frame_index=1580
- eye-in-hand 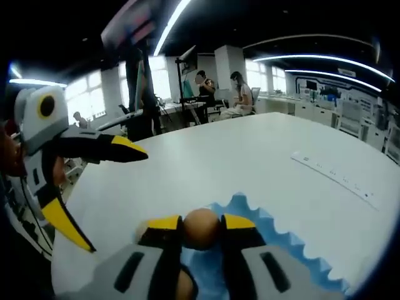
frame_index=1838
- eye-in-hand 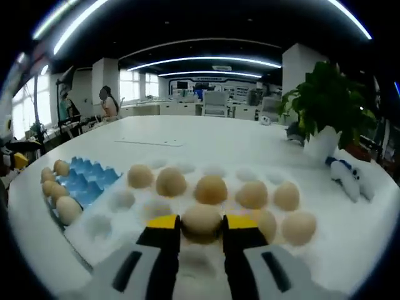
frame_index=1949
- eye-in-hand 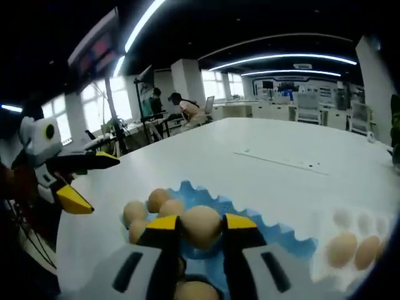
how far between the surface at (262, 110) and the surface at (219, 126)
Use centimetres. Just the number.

187.0

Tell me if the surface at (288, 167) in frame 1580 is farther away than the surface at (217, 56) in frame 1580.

no

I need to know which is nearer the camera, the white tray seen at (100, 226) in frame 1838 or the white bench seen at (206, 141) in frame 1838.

white tray

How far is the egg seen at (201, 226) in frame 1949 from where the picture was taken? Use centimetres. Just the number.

10.1

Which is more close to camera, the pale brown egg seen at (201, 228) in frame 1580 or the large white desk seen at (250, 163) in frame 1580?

pale brown egg

